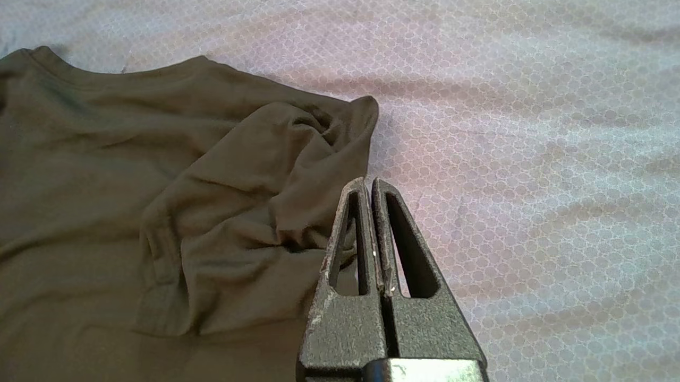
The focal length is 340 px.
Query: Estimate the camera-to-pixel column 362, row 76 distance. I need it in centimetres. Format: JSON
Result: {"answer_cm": 24.3}
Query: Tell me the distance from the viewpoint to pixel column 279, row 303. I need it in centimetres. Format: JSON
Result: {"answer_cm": 21.4}
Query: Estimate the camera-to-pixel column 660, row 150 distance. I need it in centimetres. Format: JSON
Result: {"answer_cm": 20.6}
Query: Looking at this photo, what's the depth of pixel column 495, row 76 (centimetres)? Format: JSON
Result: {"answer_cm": 23.2}
